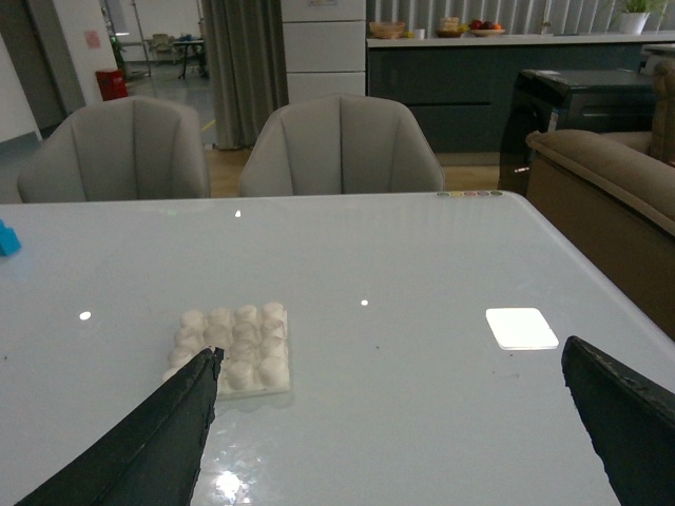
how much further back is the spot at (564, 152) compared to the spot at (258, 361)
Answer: approximately 78.9 cm
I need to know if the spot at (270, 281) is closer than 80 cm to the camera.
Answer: yes
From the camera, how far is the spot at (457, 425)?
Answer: approximately 39.6 cm
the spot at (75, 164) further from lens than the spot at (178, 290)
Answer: yes
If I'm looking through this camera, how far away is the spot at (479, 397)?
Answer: approximately 42.3 cm
